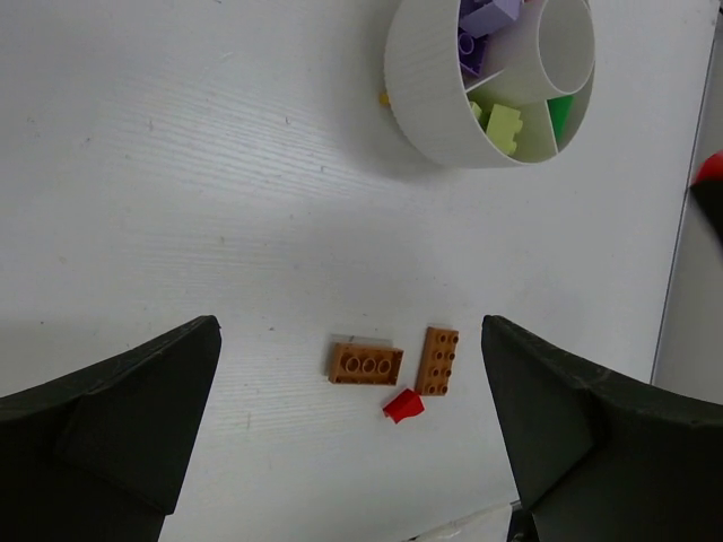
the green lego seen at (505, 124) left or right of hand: right
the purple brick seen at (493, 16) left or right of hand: right
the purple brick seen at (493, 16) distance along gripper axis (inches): 7.6
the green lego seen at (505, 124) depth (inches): 11.9
